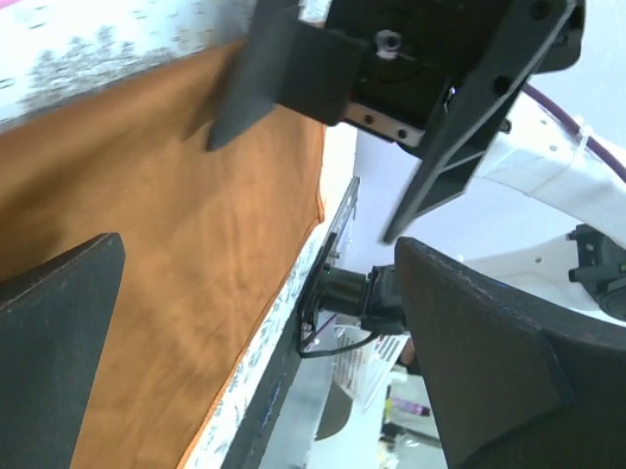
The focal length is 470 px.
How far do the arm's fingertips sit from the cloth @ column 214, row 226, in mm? Roughly 124 mm.
